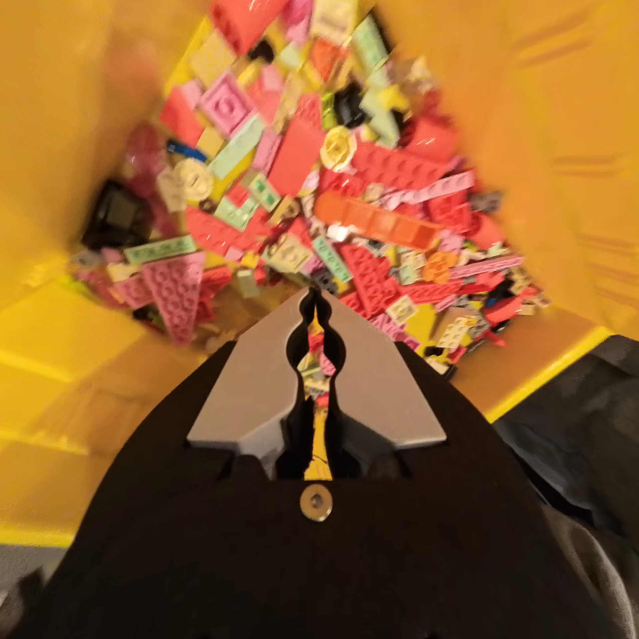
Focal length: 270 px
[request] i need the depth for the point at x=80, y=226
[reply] Around 120 mm.
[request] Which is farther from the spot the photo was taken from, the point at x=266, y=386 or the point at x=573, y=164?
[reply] I think the point at x=573, y=164.
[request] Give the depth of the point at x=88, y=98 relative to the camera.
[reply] Somewhere near 77 mm.
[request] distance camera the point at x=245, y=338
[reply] Close to 98 mm.
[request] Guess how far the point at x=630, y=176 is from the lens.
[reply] It's about 93 mm away.
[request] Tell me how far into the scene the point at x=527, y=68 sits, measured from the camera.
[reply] The point at x=527, y=68 sits about 88 mm away.
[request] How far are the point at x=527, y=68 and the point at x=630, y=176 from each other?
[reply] My estimate is 52 mm.
